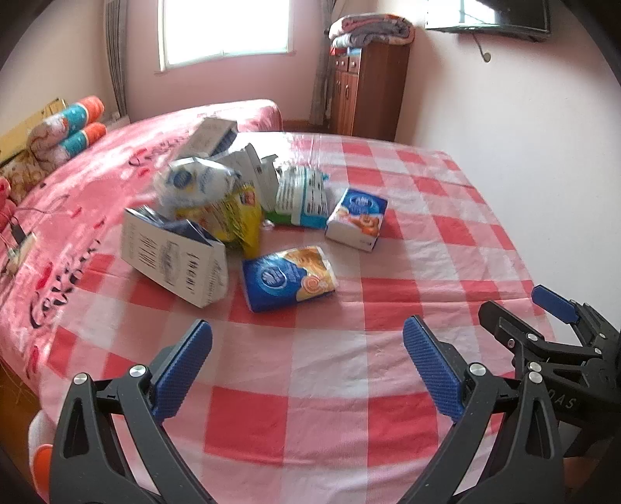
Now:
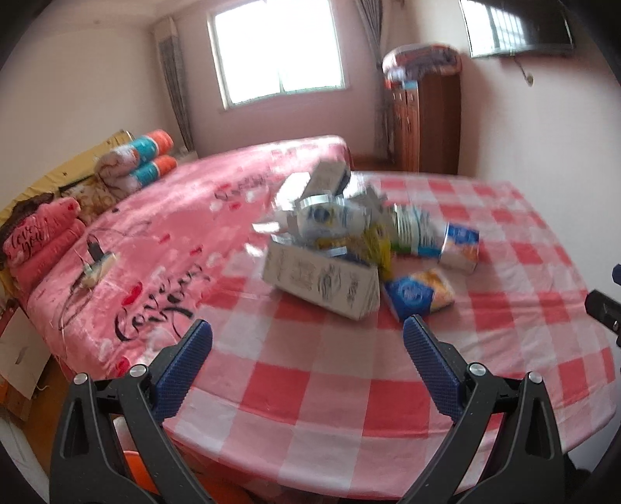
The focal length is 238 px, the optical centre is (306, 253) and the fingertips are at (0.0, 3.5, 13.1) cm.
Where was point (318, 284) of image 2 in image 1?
[160, 263]
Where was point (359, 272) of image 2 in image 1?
[199, 250]
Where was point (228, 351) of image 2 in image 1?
[88, 340]
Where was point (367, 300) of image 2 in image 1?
[208, 285]
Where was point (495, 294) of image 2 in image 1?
[400, 282]
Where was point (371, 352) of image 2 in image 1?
[217, 351]
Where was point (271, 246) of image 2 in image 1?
[125, 219]
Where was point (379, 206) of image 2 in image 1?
[256, 167]
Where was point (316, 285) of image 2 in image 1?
[158, 264]
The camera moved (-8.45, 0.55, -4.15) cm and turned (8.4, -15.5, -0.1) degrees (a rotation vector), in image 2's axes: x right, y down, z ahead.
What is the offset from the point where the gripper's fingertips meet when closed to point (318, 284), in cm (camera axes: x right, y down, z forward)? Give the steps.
Same point in image 1: (160, 263)
Lens distortion: too large to triangulate
Estimated depth ≈ 24.1 cm
Right of the camera = (x − centre x) × depth ÷ focal length = (318 − 306) × 24.1 ÷ 238 = 1.2 cm
Down from the camera = (y − centre y) × depth ÷ focal length = (284 − 253) × 24.1 ÷ 238 = 3.1 cm
From the fingertips = (right, down, depth) − fingertips = (1.2, 3.1, 24.1) − (0.0, 3.5, 13.1) = (1.2, -0.4, 11.0) cm
Between the fingers? no
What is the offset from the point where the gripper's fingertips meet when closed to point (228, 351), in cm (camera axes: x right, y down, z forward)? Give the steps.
Same point in image 1: (88, 340)
Lens distortion: too large to triangulate
Estimated depth ≈ 22.2 cm
Right of the camera ≈ -8.0 cm
Down from the camera ≈ 10.2 cm
From the fingertips = (right, down, depth) − fingertips = (-8.0, 10.2, 22.2) − (0.0, 3.5, 13.1) = (-8.0, 6.7, 9.1) cm
Between the fingers? no
